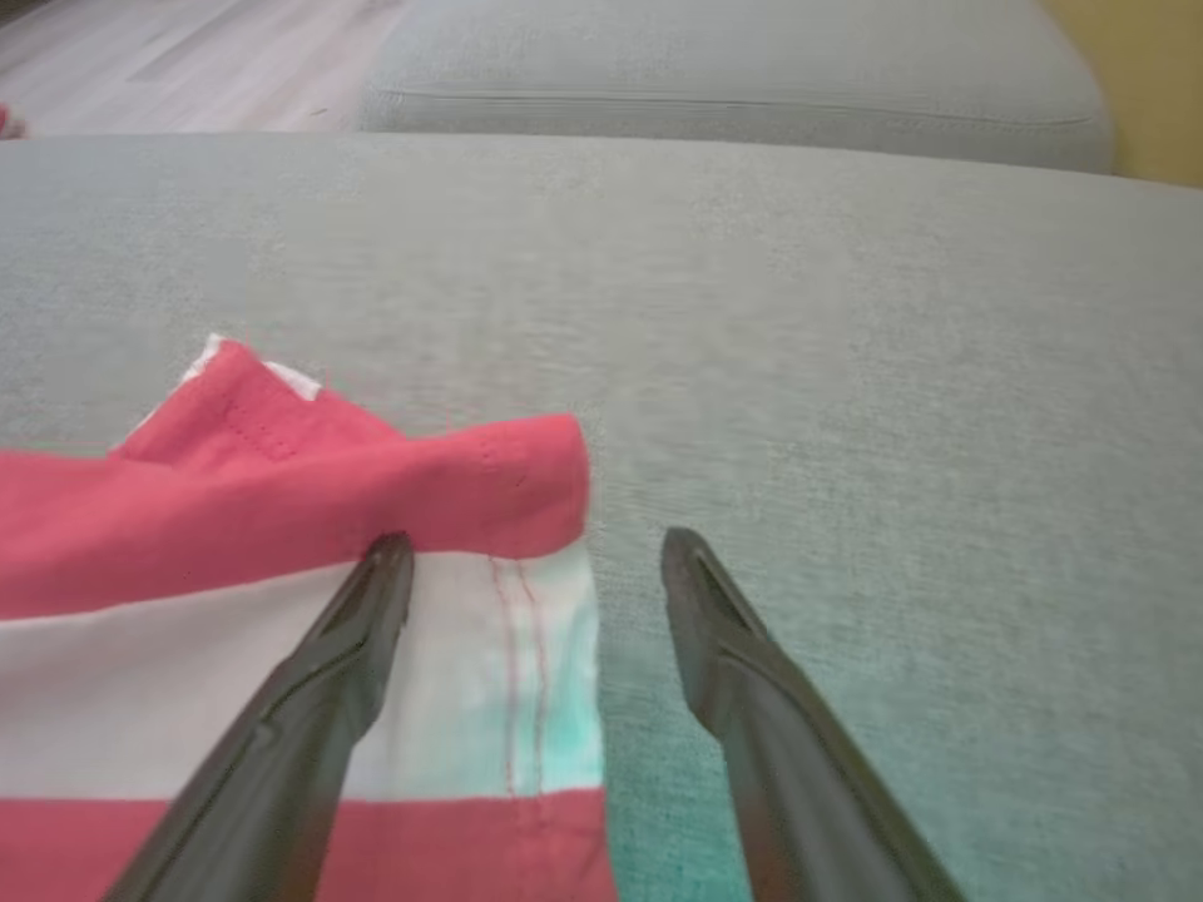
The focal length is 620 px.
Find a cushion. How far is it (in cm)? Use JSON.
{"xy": [902, 77], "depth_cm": 38.5}
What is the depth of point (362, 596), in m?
0.094
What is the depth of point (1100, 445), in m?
0.161
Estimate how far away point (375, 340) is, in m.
0.192
